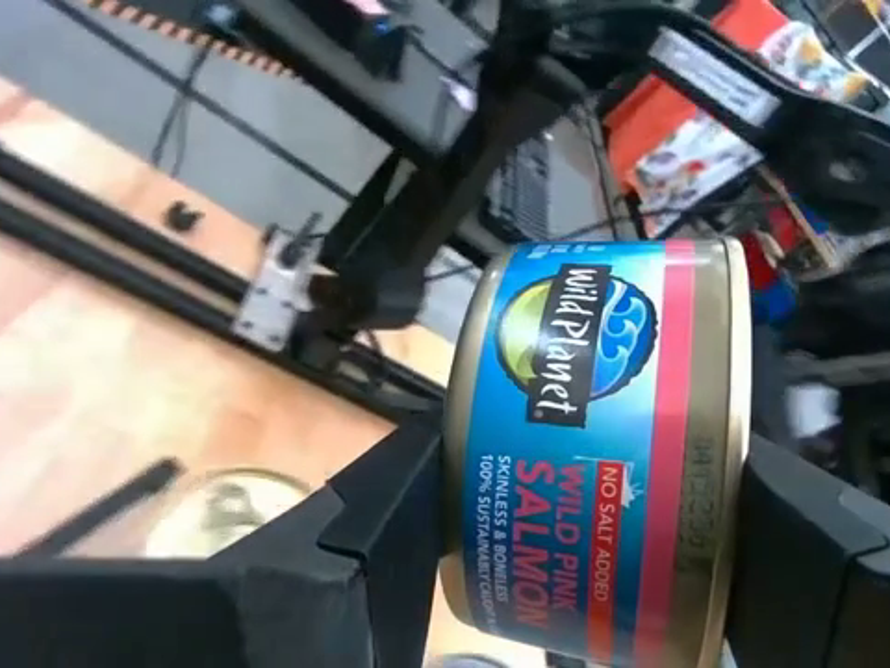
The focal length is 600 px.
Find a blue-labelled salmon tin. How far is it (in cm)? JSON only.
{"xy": [596, 427], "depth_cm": 8.6}
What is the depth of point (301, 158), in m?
2.393
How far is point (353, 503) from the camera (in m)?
0.071
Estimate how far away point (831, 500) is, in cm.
7.0
